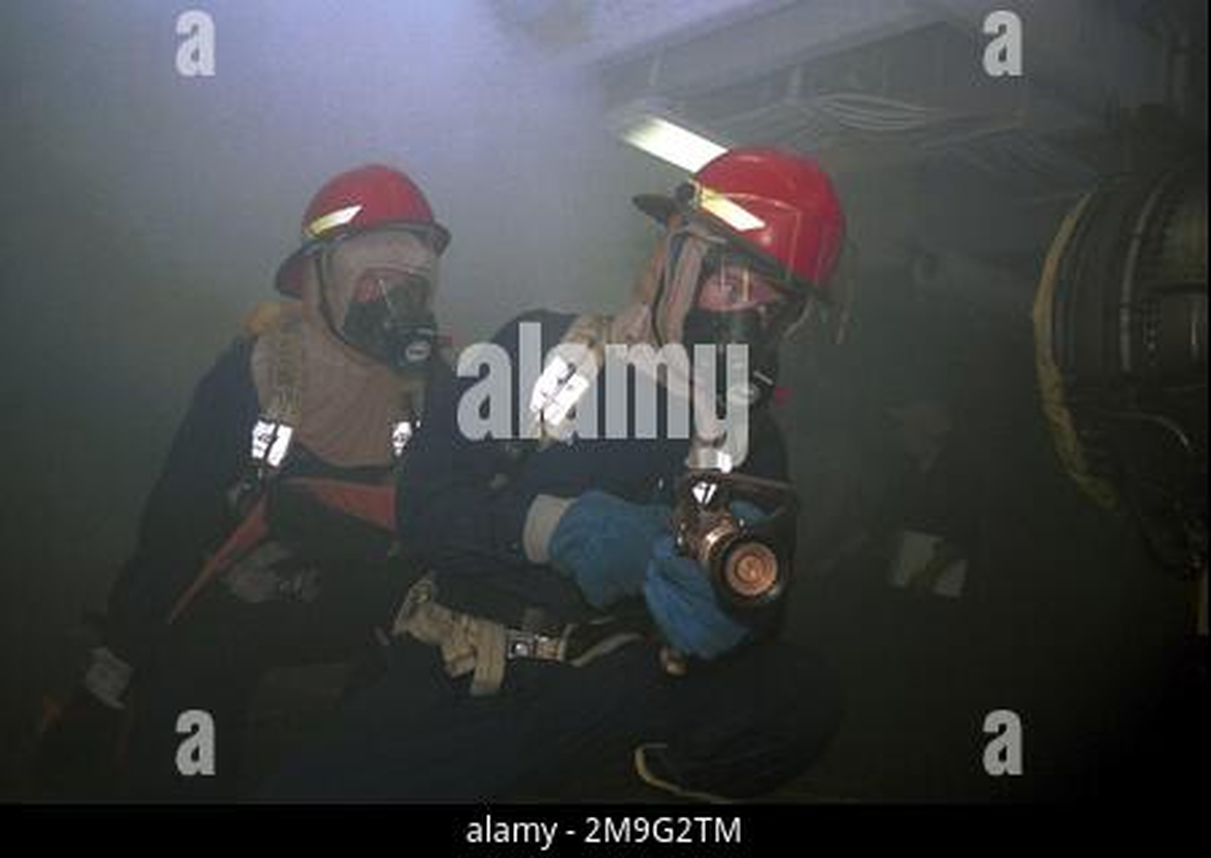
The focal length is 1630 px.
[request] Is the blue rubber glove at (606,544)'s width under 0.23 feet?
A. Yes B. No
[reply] B
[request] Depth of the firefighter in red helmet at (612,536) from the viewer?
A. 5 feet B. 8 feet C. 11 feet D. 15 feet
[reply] B
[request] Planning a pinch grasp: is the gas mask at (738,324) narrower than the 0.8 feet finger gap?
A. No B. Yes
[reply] B
